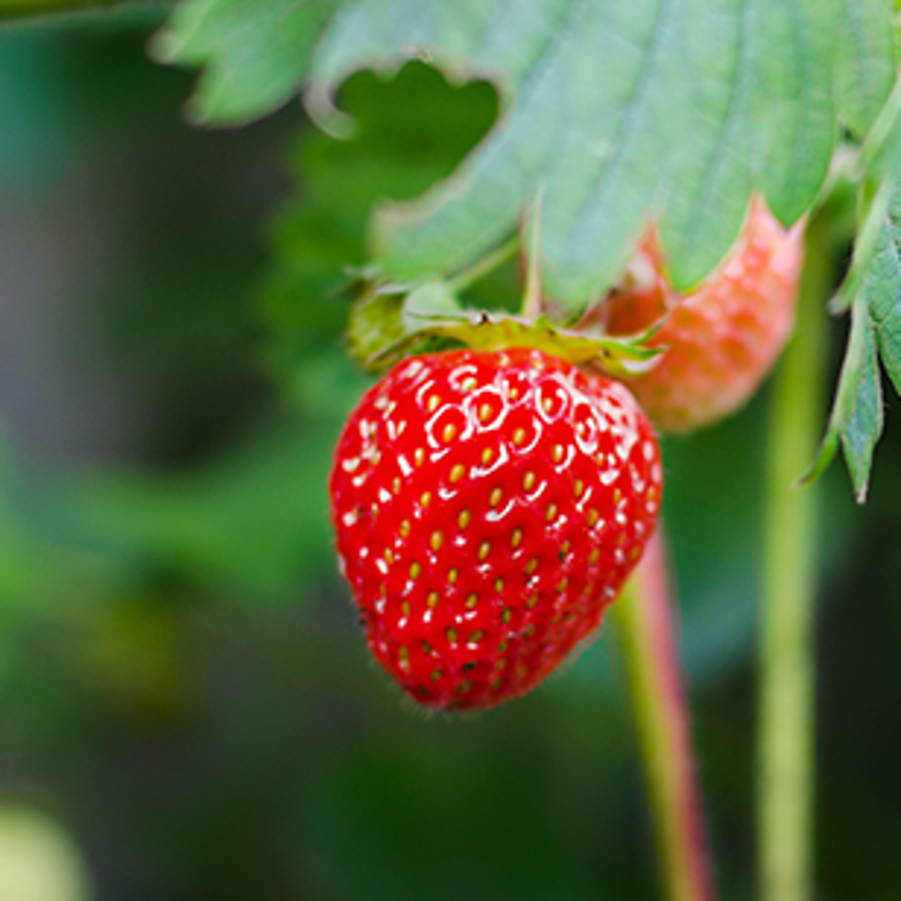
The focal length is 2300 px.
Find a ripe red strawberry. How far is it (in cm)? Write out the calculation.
Position in the image: (489, 516)
Edge pixels: (416, 700), (551, 358)
Span in pixels = √((551 − 416)² + (700 − 358)²) = 368 px
Physical span ≈ 2.6 cm
Depth = focal length × physical span ÷ span in pixels = 2300 × 2.6 ÷ 368 = 16.2 cm
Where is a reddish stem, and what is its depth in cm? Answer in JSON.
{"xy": [677, 805], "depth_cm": 20.7}
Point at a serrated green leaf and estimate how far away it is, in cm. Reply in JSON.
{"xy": [642, 36], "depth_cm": 14.7}
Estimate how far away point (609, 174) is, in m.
0.144
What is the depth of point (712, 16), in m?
0.147
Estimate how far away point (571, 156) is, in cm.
14.4
